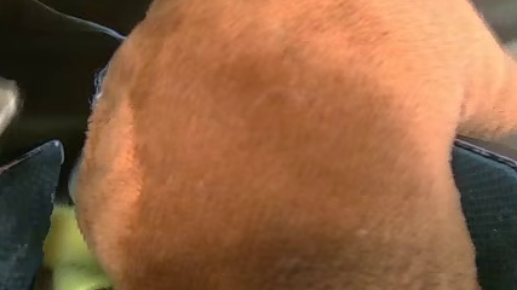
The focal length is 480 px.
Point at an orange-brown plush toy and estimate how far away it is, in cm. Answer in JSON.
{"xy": [268, 201], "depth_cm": 7.1}
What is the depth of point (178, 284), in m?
0.076
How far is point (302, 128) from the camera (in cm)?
7.2
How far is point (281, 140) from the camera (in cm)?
7.3
